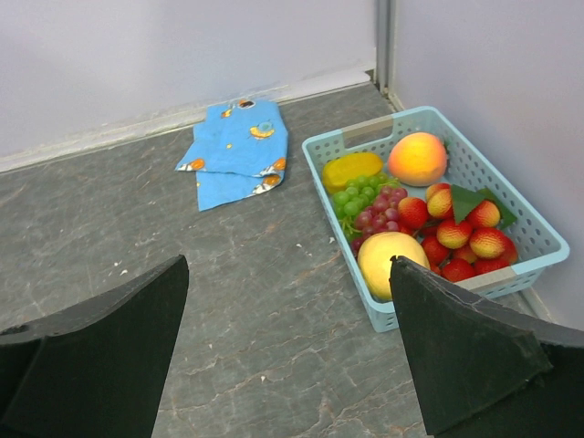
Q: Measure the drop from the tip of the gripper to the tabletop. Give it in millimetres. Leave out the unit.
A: 286
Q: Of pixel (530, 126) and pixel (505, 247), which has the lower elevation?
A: pixel (505, 247)
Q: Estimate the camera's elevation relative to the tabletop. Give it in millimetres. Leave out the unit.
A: 409
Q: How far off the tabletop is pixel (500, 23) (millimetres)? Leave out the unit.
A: 212
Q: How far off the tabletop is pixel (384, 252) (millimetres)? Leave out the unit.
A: 93
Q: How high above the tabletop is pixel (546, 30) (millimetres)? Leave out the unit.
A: 229
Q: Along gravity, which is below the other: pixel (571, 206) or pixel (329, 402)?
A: pixel (329, 402)
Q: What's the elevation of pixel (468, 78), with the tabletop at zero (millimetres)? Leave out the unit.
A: 130
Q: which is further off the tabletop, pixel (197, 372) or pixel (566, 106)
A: pixel (566, 106)
